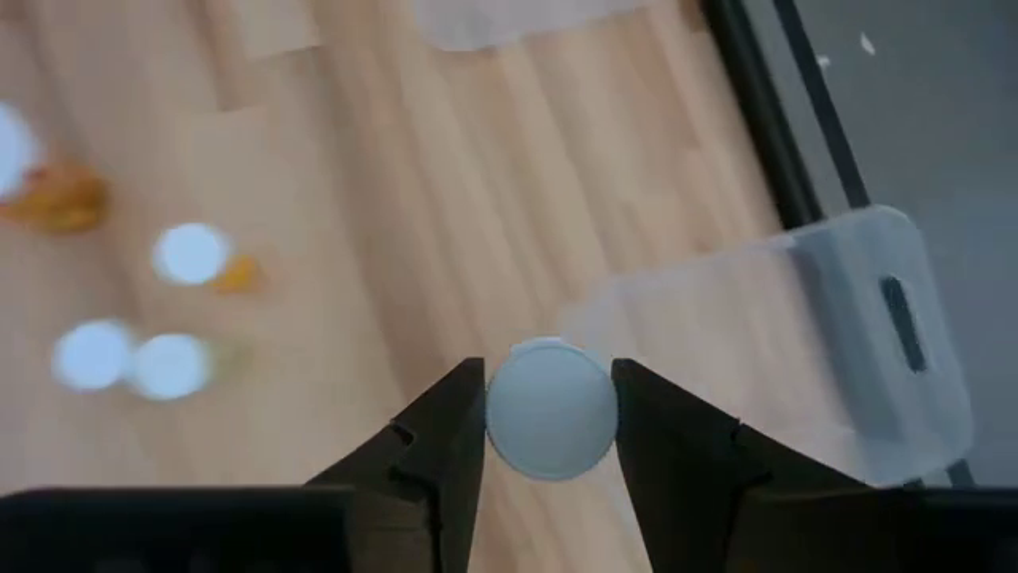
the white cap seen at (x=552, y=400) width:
0.026 metres
